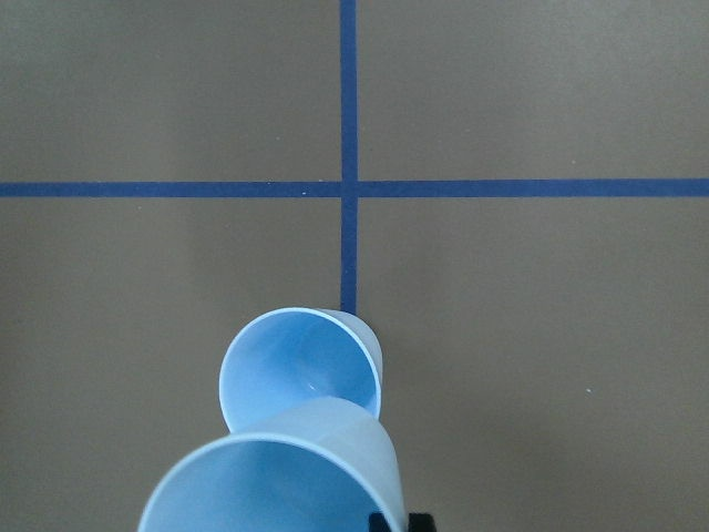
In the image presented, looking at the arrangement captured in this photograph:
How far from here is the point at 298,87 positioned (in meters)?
0.314

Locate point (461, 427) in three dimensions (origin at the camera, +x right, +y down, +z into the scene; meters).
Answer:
(0.063, 0.096, 0.302)

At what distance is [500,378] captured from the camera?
297 mm

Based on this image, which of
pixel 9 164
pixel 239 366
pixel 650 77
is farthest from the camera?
pixel 9 164

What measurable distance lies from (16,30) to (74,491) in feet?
1.050

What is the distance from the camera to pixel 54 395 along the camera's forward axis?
352mm

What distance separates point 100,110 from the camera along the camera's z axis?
339 mm

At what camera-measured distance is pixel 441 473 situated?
30.5cm

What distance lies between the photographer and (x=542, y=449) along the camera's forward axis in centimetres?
29.4

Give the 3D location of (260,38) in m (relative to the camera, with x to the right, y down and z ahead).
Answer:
(-0.058, -0.141, 0.318)

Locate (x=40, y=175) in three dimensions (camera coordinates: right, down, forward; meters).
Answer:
(-0.215, -0.061, 0.349)

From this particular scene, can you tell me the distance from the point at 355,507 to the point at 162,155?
0.803ft

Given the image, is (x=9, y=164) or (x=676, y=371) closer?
(x=676, y=371)

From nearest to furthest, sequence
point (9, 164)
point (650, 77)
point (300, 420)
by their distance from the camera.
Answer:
1. point (300, 420)
2. point (650, 77)
3. point (9, 164)

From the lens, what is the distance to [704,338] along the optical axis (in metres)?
0.278

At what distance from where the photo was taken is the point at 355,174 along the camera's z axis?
12.18 inches

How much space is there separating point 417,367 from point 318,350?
60 mm

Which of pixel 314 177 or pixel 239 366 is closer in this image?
pixel 239 366

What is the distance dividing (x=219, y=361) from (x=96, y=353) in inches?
3.50

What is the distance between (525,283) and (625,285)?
53 millimetres

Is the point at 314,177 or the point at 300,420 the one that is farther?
the point at 314,177

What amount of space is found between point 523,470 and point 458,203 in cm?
16.0

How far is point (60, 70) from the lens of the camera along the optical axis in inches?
13.53
